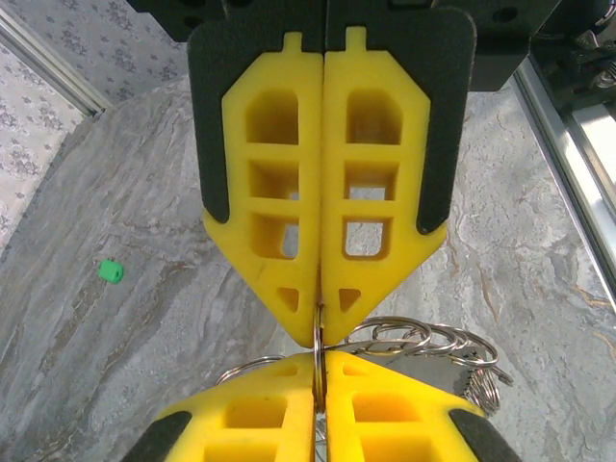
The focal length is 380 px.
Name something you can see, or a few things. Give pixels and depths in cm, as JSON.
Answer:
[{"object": "flat metal blade", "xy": [452, 373], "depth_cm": 23.3}]

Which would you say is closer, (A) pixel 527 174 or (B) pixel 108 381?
(A) pixel 527 174

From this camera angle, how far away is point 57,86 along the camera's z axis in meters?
0.733

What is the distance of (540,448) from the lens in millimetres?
198

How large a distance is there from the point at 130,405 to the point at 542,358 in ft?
1.053

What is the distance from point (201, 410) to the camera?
65 mm

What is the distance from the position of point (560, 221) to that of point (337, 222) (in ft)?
0.793

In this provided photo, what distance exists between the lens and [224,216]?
3.13 inches

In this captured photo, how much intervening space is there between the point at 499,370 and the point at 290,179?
0.198 m

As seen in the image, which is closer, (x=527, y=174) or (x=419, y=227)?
(x=419, y=227)

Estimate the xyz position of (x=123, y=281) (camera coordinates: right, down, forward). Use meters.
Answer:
(-0.210, 0.055, 0.417)

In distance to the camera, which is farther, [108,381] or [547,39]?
[108,381]

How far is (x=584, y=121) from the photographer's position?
28.7cm

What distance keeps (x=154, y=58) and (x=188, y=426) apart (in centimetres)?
80.2

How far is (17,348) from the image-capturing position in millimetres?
434

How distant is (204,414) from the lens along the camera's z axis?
0.209 ft

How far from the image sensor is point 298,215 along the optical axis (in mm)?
77

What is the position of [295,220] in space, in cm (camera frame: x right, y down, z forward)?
(-0.4, -0.2, 8.1)
